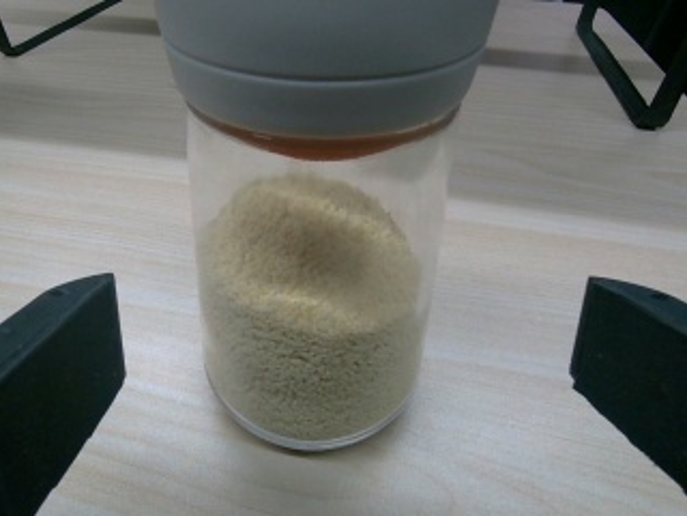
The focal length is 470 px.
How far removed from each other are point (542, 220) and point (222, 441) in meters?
0.141

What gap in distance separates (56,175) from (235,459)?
15.0 cm

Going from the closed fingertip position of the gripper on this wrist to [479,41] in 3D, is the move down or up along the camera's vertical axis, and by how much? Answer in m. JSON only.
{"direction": "up", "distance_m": 0.033}

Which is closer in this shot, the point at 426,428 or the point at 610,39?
the point at 426,428

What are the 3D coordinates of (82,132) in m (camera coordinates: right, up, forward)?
(-0.127, 0.061, 0.216)

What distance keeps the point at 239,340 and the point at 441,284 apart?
0.083 meters

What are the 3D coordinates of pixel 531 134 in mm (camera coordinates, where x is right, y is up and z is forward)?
(91, 61, 237)

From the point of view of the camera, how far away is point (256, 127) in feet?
0.188

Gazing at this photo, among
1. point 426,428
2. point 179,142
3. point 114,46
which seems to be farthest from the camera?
point 114,46

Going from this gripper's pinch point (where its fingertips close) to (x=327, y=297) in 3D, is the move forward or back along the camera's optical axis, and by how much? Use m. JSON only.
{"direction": "back", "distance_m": 0.033}

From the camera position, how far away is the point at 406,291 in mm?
86

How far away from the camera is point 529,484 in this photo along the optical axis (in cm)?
10.9

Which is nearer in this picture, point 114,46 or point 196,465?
point 196,465

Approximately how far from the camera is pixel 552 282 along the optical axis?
15.9cm

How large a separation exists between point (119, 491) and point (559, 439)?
0.103 metres

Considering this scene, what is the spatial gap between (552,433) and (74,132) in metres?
0.231

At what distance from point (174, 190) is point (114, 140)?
5.4 cm

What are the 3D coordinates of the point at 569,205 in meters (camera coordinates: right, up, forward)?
(0.089, 0.021, 0.193)

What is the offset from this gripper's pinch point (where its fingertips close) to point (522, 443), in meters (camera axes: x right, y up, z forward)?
(0.044, -0.038, 0.003)

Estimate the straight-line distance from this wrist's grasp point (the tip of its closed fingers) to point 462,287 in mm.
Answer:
58

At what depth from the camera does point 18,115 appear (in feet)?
0.737

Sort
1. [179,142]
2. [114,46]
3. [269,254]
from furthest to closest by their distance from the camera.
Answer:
1. [114,46]
2. [179,142]
3. [269,254]

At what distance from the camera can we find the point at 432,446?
0.371 ft

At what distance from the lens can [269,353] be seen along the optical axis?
0.286 feet

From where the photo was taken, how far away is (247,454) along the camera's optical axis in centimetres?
10.7

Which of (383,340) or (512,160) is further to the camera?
(512,160)

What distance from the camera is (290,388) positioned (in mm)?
92
